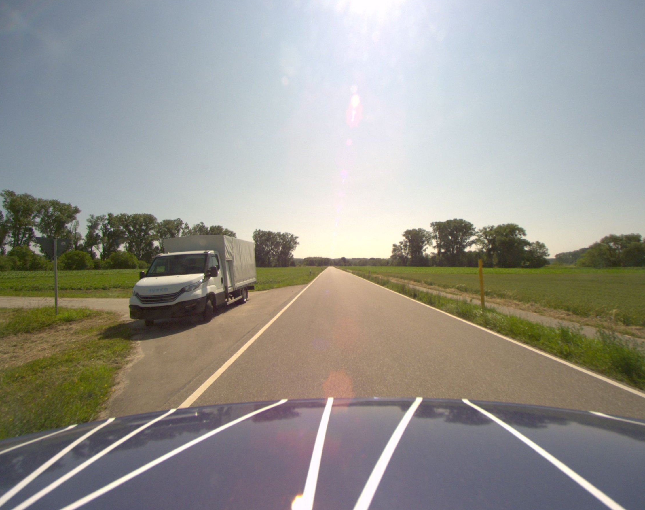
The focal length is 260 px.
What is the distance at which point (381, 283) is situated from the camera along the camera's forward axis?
20163 mm

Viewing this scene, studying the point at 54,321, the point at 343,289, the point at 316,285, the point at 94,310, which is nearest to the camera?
the point at 54,321

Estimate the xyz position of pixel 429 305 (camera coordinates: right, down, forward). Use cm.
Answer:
(438, 210, 1053)

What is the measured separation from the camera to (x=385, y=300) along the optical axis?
39.3 feet

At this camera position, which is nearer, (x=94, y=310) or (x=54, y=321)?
(x=54, y=321)

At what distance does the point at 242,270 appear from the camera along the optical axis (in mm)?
11372

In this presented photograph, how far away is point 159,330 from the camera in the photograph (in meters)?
7.94

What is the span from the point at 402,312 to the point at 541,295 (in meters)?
11.4

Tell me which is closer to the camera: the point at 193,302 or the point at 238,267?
the point at 193,302

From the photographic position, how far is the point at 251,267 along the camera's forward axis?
12.9m

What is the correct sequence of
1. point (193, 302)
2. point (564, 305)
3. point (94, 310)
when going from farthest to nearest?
1. point (94, 310)
2. point (564, 305)
3. point (193, 302)

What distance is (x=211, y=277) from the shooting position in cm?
804

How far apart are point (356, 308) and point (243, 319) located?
397 cm

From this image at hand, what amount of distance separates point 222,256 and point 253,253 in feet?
12.7

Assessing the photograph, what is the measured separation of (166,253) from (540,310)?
49.1 ft

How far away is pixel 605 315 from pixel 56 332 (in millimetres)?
17744

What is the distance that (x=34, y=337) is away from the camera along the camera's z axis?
7.52 m

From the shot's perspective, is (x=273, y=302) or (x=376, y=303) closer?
(x=376, y=303)

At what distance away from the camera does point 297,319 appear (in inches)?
314

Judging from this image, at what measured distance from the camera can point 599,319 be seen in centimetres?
892

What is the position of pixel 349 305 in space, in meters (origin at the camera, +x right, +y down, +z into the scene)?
(1.07, 2.04, 10.42)

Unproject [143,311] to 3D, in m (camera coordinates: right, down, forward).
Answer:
(-4.70, 1.51, 6.99)

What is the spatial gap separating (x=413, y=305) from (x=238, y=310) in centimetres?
718
